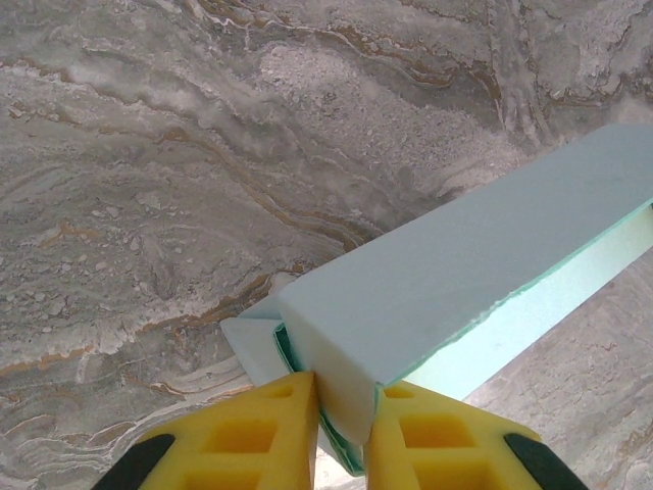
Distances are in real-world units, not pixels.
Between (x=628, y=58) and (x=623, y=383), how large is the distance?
268 millimetres

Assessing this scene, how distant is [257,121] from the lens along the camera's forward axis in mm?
205

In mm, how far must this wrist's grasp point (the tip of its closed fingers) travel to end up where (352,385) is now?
17

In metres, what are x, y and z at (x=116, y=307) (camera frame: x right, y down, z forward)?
(-0.091, 0.026, 0.169)

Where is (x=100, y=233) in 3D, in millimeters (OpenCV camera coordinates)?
(-99, -5, 171)

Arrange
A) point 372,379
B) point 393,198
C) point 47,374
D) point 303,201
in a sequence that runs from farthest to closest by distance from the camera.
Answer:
point 393,198 > point 303,201 > point 47,374 > point 372,379

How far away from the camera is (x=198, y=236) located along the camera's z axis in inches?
7.33

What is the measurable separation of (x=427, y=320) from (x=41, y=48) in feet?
0.652

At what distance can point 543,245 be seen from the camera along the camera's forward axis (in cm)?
10.3

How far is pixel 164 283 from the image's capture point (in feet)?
0.584

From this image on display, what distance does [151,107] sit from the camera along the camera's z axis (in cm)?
18.6

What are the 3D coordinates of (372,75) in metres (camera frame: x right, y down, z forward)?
(0.025, -0.101, 0.237)

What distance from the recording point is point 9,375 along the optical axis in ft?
0.500

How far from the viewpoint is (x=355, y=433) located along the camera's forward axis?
84 mm

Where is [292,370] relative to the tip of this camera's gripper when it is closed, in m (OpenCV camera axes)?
(-0.011, -0.003, 0.009)

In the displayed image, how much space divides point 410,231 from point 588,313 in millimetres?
232

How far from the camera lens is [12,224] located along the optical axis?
16.0 cm

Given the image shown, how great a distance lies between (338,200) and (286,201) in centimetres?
2.9

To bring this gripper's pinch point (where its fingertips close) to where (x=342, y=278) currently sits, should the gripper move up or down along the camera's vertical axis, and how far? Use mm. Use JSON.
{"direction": "up", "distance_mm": 27}

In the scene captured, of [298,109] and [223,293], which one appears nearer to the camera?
[223,293]

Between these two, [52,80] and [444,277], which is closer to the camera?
[444,277]

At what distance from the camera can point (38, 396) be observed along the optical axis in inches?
6.10

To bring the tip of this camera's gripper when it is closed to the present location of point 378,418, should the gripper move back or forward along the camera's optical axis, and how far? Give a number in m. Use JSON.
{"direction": "back", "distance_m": 0.024}

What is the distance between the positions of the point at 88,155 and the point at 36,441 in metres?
0.117

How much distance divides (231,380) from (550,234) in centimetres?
14.5

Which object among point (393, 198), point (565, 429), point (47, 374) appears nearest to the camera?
point (47, 374)
